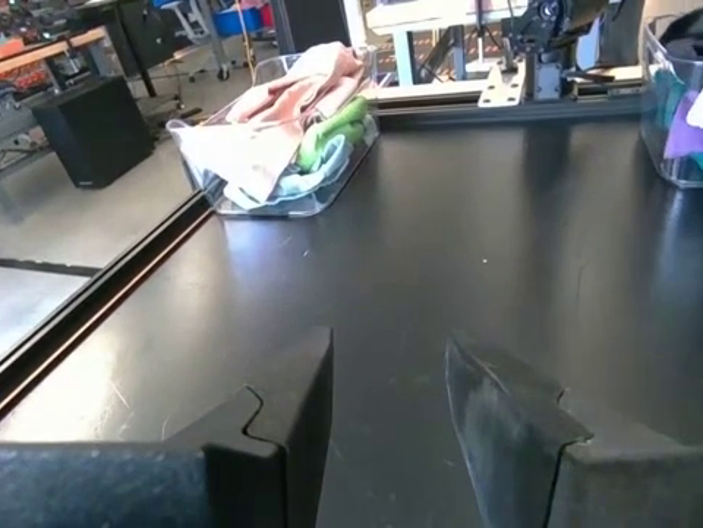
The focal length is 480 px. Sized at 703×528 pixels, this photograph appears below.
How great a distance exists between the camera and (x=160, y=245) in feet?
1.644

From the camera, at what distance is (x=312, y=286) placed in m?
0.404

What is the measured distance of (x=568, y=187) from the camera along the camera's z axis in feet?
1.476

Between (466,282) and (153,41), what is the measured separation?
199.59 inches

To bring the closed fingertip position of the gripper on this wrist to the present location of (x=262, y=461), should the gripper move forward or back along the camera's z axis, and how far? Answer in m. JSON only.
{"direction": "back", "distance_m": 0.062}

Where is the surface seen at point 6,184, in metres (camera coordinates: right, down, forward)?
(-2.682, -0.621, 3.659)

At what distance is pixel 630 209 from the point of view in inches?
15.86

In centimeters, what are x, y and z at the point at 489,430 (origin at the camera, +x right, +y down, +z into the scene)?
(2.4, 2.8, 8.0)

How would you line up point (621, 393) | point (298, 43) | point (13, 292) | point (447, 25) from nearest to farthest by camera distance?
1. point (621, 393)
2. point (447, 25)
3. point (13, 292)
4. point (298, 43)

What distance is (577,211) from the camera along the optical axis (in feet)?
1.364

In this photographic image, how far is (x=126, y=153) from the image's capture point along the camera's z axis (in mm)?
3407

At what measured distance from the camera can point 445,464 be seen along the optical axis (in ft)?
0.831

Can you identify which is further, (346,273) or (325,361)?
(346,273)

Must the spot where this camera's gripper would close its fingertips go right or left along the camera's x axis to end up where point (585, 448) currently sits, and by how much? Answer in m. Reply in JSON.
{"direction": "right", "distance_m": 0.018}

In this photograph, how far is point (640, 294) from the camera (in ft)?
1.059

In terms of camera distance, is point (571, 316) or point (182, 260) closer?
point (571, 316)

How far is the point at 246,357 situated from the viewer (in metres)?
0.349

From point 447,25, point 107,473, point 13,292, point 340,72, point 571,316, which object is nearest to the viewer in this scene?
point 107,473

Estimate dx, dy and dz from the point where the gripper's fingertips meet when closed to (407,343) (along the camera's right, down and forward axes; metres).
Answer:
(0.029, 0.035, 0.219)

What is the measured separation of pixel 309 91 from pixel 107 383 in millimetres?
367

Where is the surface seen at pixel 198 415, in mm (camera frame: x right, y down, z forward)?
(-102, 101, 314)

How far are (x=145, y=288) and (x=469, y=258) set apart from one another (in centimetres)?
30.1

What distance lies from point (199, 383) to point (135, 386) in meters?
0.052

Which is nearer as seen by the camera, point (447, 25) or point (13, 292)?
point (447, 25)

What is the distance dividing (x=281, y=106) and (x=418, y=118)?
8.20 inches

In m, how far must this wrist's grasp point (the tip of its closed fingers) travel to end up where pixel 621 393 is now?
0.218

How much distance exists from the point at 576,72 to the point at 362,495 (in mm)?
558
